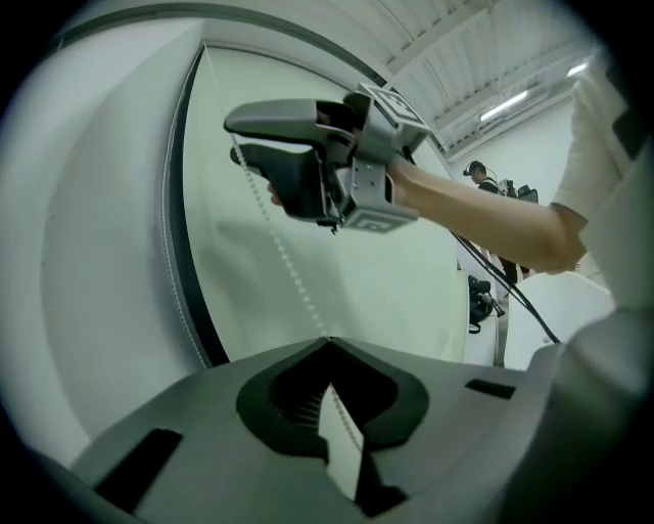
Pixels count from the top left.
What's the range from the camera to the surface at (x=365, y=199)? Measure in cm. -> 11.1 cm
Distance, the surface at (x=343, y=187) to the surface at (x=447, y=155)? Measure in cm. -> 391.4 cm
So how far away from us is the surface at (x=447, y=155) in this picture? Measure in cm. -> 227.2 cm
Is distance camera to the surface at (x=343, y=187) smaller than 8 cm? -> Nope
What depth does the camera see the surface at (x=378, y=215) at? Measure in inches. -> 4.9 in
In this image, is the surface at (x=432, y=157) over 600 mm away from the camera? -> Yep
